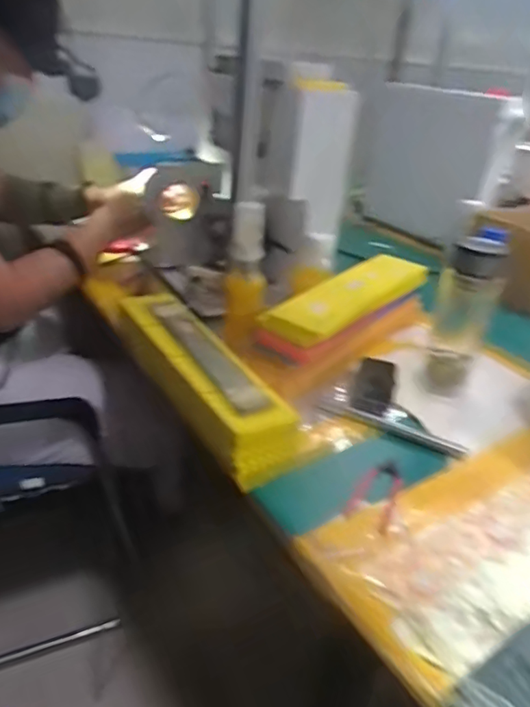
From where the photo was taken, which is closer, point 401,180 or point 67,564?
point 67,564

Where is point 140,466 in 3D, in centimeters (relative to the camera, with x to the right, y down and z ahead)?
(-25.7, 23.3, 109.9)

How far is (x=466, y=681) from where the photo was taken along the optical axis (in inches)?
15.08

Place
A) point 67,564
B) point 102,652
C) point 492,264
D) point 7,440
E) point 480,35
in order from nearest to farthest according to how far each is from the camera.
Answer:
point 492,264, point 7,440, point 67,564, point 102,652, point 480,35

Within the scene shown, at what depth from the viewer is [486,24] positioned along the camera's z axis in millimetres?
1514

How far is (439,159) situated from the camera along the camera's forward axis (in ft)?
5.34

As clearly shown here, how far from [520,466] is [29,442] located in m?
0.82

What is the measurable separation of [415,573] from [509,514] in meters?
0.14

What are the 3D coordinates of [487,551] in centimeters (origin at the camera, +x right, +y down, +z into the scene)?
(20.4, 18.2, 48.8)

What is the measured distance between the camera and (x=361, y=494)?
0.54m

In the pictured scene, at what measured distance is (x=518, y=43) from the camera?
5.230 feet

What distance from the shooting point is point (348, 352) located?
30.06 inches

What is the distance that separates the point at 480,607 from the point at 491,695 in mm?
72

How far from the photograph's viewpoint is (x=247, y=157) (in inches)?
32.77

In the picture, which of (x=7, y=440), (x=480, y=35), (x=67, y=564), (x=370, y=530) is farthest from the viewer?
(x=480, y=35)

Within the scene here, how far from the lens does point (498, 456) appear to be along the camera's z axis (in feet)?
1.98

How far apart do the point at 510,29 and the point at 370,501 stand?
162.6 cm

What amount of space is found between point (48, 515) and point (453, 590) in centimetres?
81.0

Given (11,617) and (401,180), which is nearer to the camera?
(11,617)

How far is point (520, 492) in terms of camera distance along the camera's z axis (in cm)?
55.4

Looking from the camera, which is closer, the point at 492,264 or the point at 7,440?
the point at 492,264

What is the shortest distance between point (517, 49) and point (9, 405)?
173.1cm

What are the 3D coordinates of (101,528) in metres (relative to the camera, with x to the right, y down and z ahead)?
(-0.318, 0.341, 1.036)
